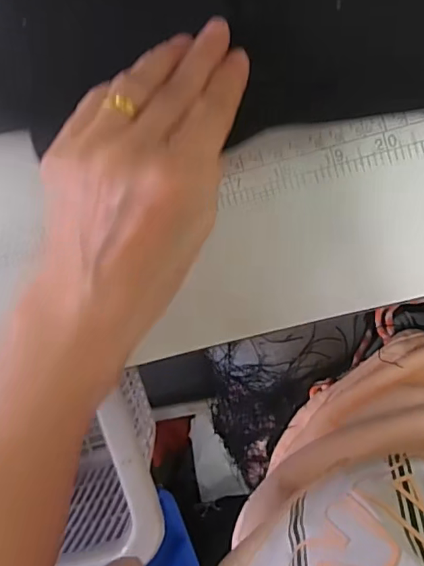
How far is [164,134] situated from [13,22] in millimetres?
126

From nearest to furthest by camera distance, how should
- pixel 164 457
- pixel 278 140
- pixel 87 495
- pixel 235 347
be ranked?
pixel 278 140, pixel 235 347, pixel 87 495, pixel 164 457

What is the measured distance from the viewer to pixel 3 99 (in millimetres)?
252

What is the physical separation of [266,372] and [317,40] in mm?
261

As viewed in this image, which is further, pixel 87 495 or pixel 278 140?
pixel 87 495

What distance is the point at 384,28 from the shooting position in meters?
0.204

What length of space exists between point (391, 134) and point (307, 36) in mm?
59

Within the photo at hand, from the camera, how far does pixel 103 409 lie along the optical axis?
42.3 centimetres

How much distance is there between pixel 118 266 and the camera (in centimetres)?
19.0

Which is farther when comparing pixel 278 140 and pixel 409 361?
pixel 409 361

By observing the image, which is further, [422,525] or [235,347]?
[235,347]

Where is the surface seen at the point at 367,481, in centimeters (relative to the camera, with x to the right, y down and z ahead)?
(6.9, 8.5, 22.7)

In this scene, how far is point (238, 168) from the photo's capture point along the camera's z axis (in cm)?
23.7

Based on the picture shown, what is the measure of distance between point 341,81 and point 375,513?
18.3 cm

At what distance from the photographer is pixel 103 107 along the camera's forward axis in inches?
7.71

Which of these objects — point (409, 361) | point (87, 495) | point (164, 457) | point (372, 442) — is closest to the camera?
point (372, 442)

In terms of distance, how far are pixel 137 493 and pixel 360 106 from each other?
0.349 metres

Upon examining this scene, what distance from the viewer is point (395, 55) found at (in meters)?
0.206

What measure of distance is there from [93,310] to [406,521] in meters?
0.147

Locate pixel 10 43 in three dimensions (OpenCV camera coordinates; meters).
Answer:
(-0.099, -0.120, 0.248)

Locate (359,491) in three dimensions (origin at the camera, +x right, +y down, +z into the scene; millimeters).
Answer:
(64, 87, 224)

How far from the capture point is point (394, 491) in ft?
0.713

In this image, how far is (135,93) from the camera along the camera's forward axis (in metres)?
0.194
